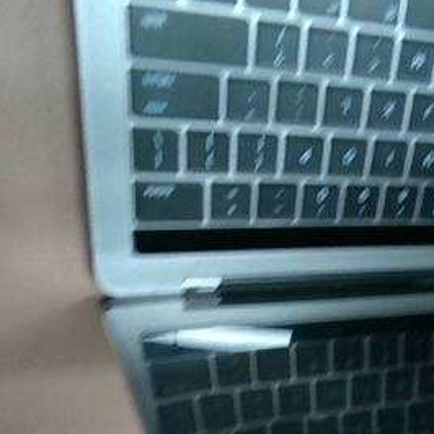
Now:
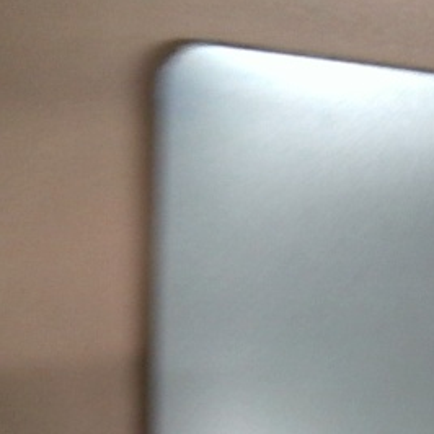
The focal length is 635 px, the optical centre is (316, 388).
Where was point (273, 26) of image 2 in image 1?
out of view
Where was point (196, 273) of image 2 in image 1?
out of view
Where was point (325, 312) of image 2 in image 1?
out of view
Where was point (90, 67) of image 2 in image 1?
out of view
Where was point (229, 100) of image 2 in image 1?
out of view
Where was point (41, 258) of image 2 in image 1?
out of view
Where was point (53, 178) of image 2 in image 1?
out of view
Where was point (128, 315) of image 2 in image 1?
out of view
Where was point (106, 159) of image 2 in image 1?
out of view
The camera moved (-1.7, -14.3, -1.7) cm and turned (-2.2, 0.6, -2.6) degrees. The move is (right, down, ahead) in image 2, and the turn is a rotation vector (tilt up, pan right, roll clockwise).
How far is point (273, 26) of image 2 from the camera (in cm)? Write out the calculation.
Match in image 1: out of view, so can't triangulate
Depth by eye: about 15.3 cm
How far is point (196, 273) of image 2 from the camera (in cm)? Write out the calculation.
Match in image 1: out of view, so can't triangulate
Depth by eye: about 18.0 cm
